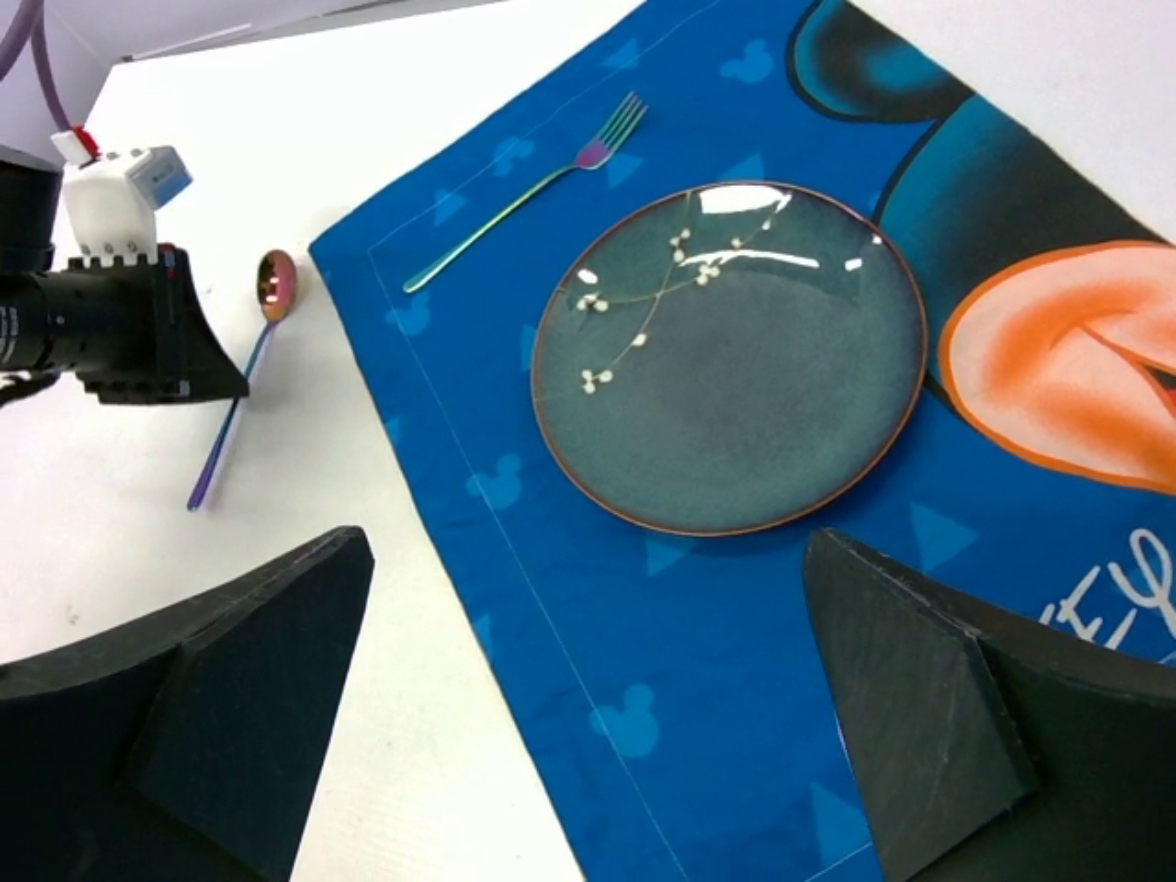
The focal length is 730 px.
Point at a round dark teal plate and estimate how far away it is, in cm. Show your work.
Position in the image: (728, 366)
Edges: (549, 448), (906, 270)
Size in pixels = √((906 - 549)² + (448 - 270)²) = 399 px
Physical size ≈ 21.2 cm
Distance = focal length × physical size / size in pixels = 730 × 21.2 / 399 = 38.8 cm
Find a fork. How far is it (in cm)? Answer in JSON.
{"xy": [607, 142], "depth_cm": 50.3}
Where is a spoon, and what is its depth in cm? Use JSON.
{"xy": [276, 271], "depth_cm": 55.2}
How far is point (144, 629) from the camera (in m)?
0.091
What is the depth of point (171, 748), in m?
0.080
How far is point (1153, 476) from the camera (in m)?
0.323
